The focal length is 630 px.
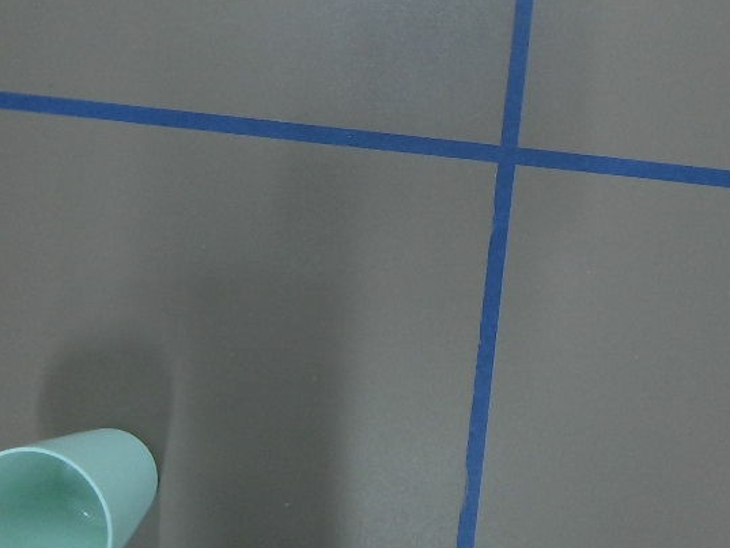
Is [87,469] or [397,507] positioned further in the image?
[397,507]

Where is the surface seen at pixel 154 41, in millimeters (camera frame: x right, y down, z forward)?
(-123, -136, 368)

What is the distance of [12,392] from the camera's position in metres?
0.371

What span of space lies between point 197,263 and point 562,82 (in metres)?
0.235

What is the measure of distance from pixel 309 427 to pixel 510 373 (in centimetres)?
11.9

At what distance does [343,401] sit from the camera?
36.2 centimetres

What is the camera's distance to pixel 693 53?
351 millimetres

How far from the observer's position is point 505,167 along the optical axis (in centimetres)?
35.8

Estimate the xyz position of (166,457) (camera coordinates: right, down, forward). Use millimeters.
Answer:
(-114, 105, 366)

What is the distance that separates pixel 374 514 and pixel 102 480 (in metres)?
0.149

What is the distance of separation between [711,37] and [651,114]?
0.187ft

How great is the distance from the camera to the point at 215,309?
366 millimetres

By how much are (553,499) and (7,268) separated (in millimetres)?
342

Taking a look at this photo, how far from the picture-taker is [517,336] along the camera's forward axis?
35.7 cm

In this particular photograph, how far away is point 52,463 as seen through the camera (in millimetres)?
353

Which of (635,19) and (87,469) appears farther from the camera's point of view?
(635,19)

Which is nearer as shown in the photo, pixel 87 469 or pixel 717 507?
pixel 87 469

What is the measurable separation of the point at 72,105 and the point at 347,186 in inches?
6.58

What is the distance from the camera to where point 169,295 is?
1.204 feet

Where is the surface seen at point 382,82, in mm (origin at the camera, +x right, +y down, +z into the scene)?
(10, -111, 361)

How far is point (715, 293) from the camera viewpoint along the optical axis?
0.351 m
